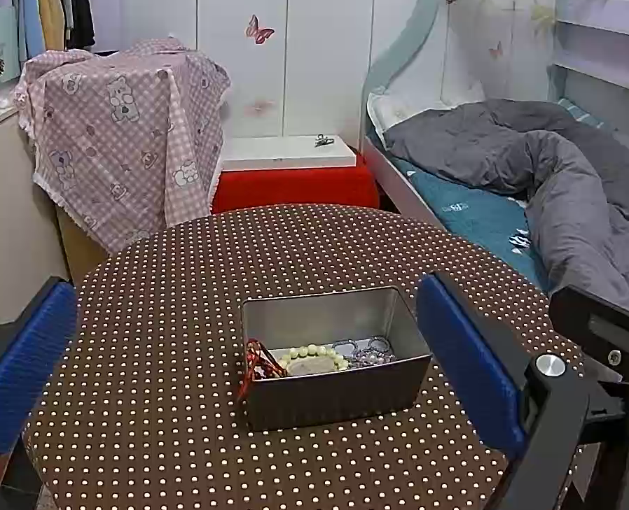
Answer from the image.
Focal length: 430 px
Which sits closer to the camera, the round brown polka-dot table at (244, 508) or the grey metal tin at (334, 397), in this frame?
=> the round brown polka-dot table
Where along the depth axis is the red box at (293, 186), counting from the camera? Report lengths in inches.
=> 67 inches
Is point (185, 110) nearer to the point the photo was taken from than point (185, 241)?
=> no
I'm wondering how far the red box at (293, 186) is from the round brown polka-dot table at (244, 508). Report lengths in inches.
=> 59 inches
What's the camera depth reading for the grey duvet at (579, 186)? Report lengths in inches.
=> 39 inches
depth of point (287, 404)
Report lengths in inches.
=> 12 inches
